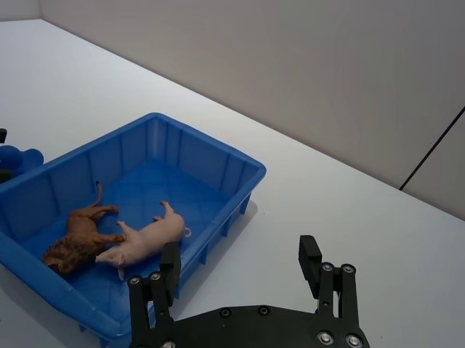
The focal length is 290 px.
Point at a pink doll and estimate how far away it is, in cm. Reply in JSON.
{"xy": [149, 241], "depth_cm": 28.8}
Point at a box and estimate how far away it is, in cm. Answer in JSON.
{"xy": [211, 148], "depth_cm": 36.8}
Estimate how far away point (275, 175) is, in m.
0.46
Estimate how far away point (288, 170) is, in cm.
47.9
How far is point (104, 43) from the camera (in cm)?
69.3
